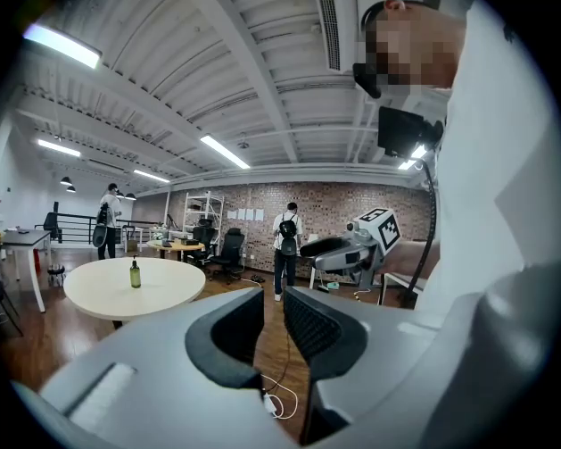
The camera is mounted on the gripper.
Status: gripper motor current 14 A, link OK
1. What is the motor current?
The gripper motor current is 14 A.
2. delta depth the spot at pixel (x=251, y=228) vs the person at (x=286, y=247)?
1.13 m
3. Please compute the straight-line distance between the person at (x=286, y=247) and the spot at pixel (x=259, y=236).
1.16 m
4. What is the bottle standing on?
The bottle is on the round table.
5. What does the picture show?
A fisheye view from a gripper shows a large room with a brick wall, a round table with a bottle on it, office chairs and several people.
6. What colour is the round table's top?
Cream white
